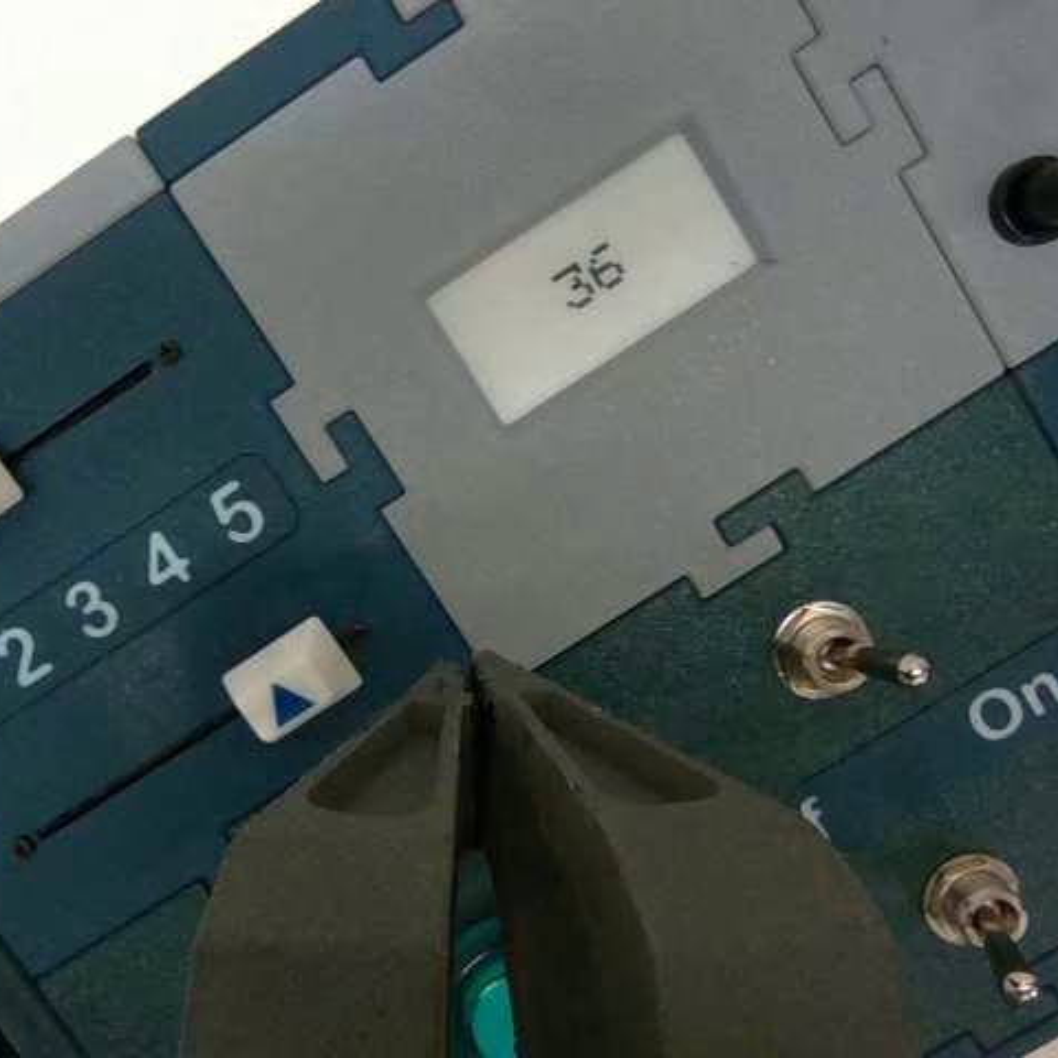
How wide is the bottom slider @ (292, 677) from the gripper's point of view? Use a full sentence. -> In reality, the bottom slider @ (292, 677) is 1.4 centimeters wide.
how long the bottom slider @ (292, 677) in real life
Use a full sentence. -> Measured along its longest side, the bottom slider @ (292, 677) is about 1.9 centimeters.
Say the depth of the bottom slider @ (292, 677). Use a full sentence. -> The image puts the bottom slider @ (292, 677) at a depth of 15.2 centimeters.
